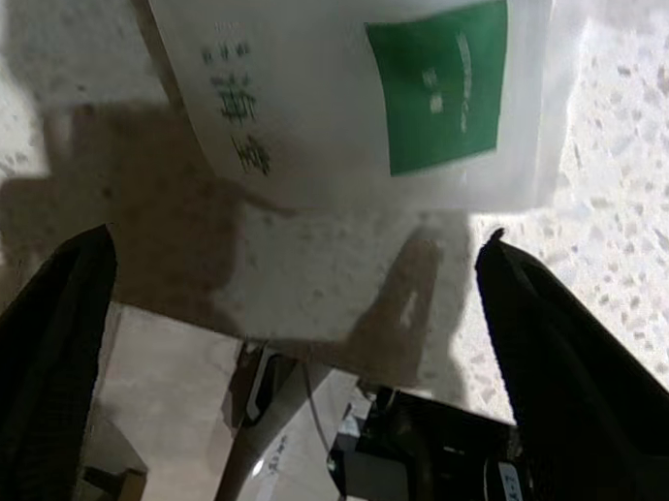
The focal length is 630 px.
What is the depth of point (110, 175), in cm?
15.3
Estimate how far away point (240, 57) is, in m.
0.111
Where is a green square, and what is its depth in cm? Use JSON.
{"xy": [436, 51], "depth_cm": 11.5}
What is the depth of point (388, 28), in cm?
11.4
